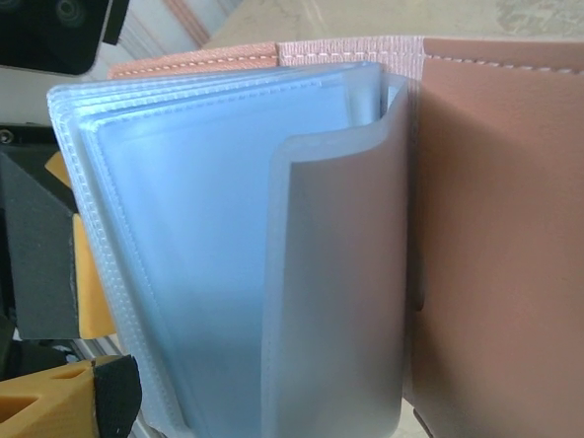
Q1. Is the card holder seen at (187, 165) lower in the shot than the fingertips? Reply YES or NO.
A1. NO

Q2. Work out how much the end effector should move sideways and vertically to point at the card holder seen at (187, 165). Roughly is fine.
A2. 3 cm to the left, 5 cm up

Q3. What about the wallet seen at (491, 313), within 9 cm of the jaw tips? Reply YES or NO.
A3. YES

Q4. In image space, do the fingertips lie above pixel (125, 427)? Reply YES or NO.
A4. YES

